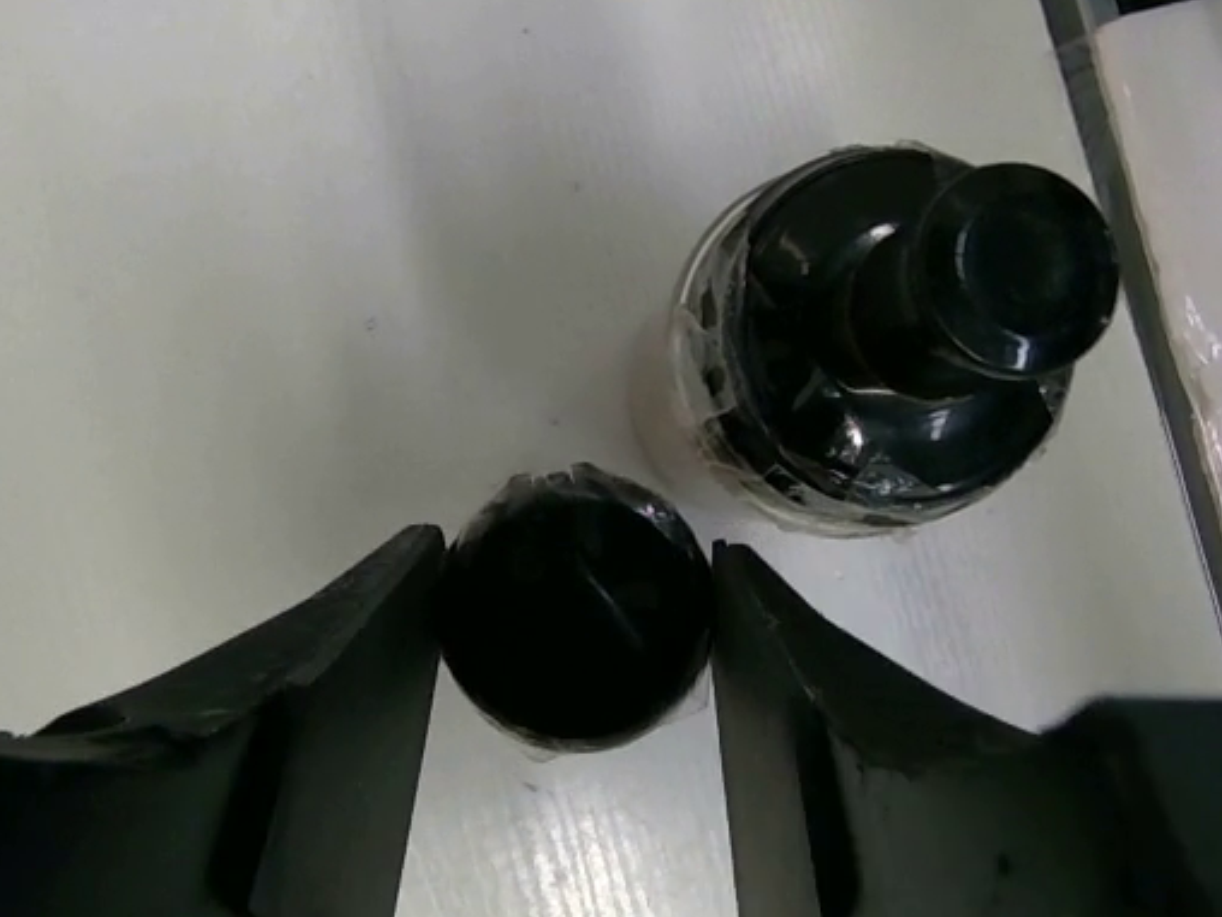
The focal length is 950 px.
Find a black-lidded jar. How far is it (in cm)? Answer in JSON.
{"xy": [884, 323], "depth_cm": 11.8}
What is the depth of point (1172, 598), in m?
0.254
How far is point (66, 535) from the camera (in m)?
0.231
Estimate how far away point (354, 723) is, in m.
0.099
